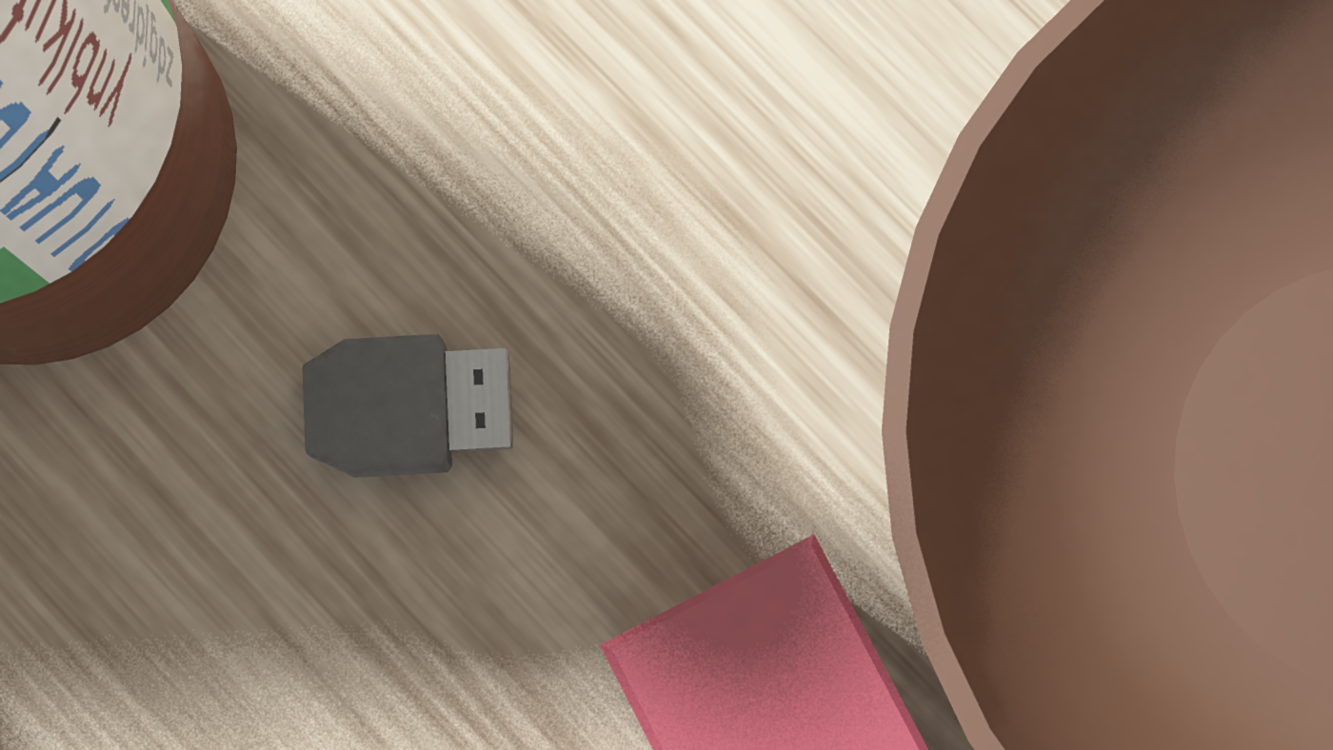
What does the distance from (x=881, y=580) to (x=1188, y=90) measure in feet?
0.26

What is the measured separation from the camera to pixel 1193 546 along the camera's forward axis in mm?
332

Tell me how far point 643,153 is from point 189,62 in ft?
0.22

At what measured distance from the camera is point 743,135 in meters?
0.35

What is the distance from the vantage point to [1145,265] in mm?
334

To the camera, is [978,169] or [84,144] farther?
[978,169]

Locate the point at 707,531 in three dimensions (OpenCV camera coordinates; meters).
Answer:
(0.006, 0.022, 0.337)

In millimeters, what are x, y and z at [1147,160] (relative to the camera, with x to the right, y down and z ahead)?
(66, -30, 328)

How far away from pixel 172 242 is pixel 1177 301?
141 millimetres

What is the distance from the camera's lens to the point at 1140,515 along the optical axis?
33.2 cm

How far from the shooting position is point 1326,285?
33.8 centimetres

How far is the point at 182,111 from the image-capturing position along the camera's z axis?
0.31 m

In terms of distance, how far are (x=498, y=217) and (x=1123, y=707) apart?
4.40 inches

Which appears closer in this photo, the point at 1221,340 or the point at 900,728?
the point at 900,728

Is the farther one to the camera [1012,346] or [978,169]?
[1012,346]

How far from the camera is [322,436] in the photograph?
1.085ft

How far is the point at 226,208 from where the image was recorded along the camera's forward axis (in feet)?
1.12
